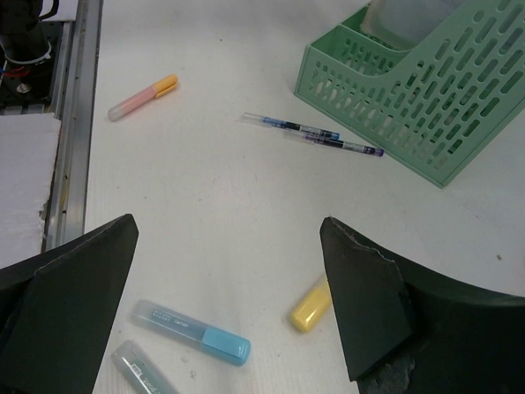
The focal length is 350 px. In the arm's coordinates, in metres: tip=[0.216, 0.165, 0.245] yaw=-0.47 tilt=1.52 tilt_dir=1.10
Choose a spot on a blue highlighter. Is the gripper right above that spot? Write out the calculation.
Blue highlighter: pixel (221, 344)
Where the gripper would land: (211, 338)
Offset right in the image ≈ 0.010 m
Offset up in the image ≈ -0.005 m
Image right, in the arm's axes = (cos(yaw), sin(yaw)) = (cos(-0.47), sin(-0.47)) = (0.892, -0.453)
Image up, in the arm's axes = (-sin(yaw), cos(yaw)) = (0.453, 0.892)
Move = offset right · image right + offset up · image up = 0.010 · (0.892, -0.453) + (-0.005) · (0.453, 0.892) = (0.007, -0.009) m
New position = tip + move = (0.216, 0.165) + (0.007, -0.009) = (0.223, 0.156) m
Length of the move = √(0.007² + (-0.009)²) = 0.011 m
Lined up (within 0.02 m)? 0.011 < 0.02, so yes
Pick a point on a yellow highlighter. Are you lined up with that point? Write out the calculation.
Yellow highlighter: pixel (314, 305)
Where the gripper would land: (211, 338)
Offset right in the image ≈ 0.101 m
Offset up in the image ≈ 0.035 m
Image right, in the arm's axes = (cos(yaw), sin(yaw)) = (cos(-0.47), sin(-0.47)) = (0.892, -0.453)
Image up, in the arm's axes = (-sin(yaw), cos(yaw)) = (0.453, 0.892)
Move = offset right · image right + offset up · image up = 0.101 · (0.892, -0.453) + 0.035 · (0.453, 0.892) = (0.106, -0.015) m
New position = tip + move = (0.216, 0.165) + (0.106, -0.015) = (0.322, 0.150) m
Length of the move = √(0.106² + (-0.015)²) = 0.107 m
Lined up (within 0.02 m)? 0.107 ≥ 0.02, so no
